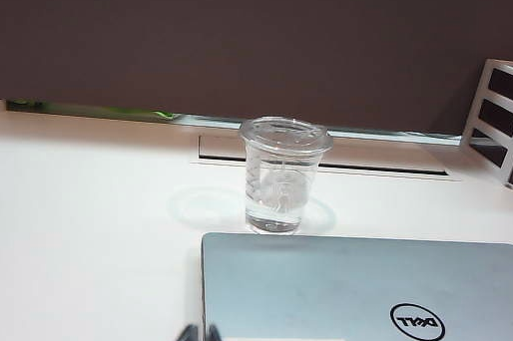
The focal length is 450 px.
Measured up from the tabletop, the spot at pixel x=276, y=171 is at 75 mm.
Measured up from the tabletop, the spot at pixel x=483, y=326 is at 20 mm.
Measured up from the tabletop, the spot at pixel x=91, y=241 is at 0 mm.
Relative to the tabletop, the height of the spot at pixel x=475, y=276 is 20 mm.
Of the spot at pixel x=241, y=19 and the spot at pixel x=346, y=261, the spot at pixel x=346, y=261 is lower.
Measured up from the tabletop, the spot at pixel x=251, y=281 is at 20 mm.
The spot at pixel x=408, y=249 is 20 mm above the tabletop.
